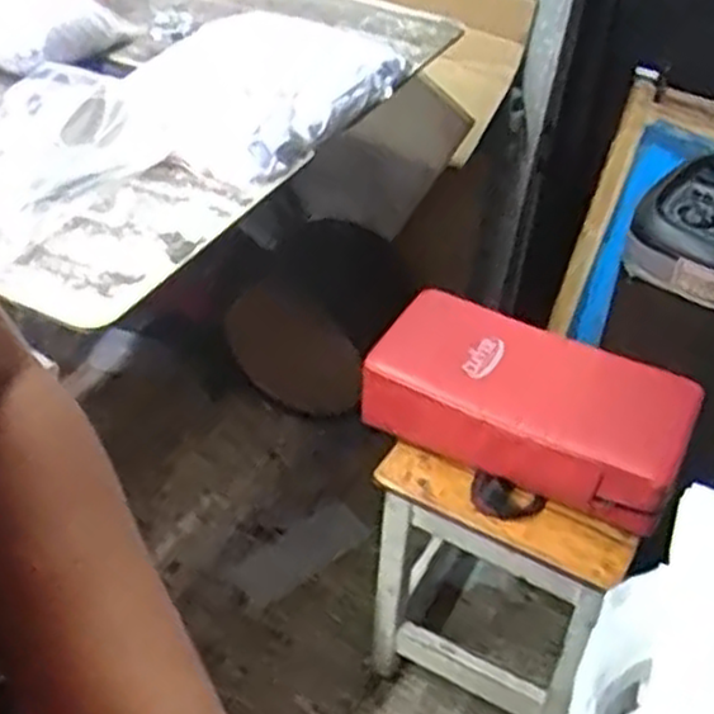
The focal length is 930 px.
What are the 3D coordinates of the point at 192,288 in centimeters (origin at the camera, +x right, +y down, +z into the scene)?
(-32.7, -13.7, 187.6)

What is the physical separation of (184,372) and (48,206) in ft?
2.907

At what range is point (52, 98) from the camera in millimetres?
1072

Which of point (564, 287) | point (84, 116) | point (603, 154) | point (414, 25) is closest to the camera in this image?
point (84, 116)

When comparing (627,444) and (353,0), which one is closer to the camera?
(627,444)

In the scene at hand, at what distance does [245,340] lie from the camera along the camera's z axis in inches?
72.92

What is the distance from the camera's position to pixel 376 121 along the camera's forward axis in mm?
1546

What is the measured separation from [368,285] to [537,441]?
0.682 m

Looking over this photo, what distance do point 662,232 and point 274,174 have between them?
0.513 metres

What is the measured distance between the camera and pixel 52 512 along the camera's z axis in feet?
1.254

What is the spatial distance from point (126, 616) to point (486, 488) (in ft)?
2.685

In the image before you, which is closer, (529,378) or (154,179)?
(154,179)

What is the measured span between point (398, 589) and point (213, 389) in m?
0.696

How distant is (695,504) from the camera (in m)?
0.691

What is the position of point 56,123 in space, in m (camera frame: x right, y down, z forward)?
(-0.334, -0.260, 1.049)

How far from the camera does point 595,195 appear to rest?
1848 millimetres

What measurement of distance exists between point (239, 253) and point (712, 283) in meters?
0.989

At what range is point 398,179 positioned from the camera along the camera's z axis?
5.273 ft

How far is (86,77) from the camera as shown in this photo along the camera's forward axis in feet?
3.656

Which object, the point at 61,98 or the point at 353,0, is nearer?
the point at 61,98

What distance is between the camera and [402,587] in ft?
4.336

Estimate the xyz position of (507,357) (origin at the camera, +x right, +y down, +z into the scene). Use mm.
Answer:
(202, 0, 1242)

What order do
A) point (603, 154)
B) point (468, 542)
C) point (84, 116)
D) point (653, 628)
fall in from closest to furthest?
1. point (653, 628)
2. point (84, 116)
3. point (468, 542)
4. point (603, 154)
